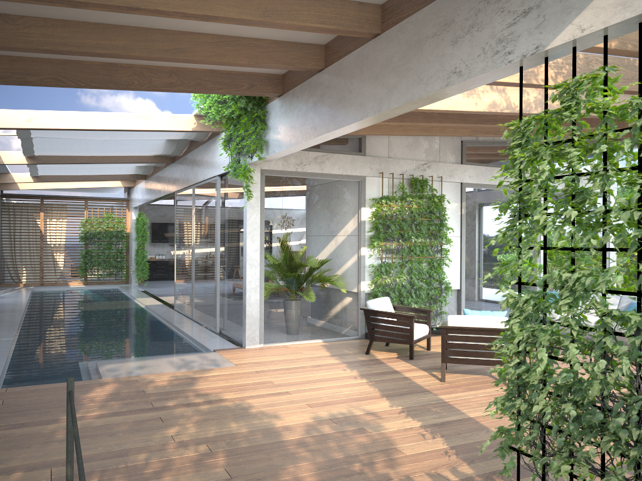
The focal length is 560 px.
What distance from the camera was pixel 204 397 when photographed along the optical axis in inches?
220

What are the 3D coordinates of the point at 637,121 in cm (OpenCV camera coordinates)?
(159, -60, 280)

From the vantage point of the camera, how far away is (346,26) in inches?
187

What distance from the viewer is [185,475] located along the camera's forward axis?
3747mm

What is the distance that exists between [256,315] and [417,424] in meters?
3.89

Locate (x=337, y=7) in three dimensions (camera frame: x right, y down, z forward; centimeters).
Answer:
(14, -197, 471)

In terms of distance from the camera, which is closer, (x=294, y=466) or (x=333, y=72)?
(x=294, y=466)

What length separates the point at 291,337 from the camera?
28.0ft

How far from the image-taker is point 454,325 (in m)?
6.23

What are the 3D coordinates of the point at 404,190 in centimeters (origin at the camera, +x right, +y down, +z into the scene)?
(137, -82, 917)

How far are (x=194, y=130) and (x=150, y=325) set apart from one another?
409 centimetres

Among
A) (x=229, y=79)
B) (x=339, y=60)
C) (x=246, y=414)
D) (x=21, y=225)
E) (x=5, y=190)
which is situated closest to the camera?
(x=246, y=414)

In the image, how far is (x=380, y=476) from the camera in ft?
12.3

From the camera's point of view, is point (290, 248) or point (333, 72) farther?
point (290, 248)

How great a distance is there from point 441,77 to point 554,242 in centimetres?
161

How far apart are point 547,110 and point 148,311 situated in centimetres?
1129

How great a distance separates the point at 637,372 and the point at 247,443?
2803 mm

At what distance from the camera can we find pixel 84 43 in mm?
4879

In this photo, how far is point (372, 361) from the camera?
7321 mm

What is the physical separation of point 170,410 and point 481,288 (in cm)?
668

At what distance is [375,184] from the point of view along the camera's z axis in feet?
30.1

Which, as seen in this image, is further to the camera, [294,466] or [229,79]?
[229,79]

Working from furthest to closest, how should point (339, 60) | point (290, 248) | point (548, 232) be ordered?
point (290, 248) > point (339, 60) > point (548, 232)
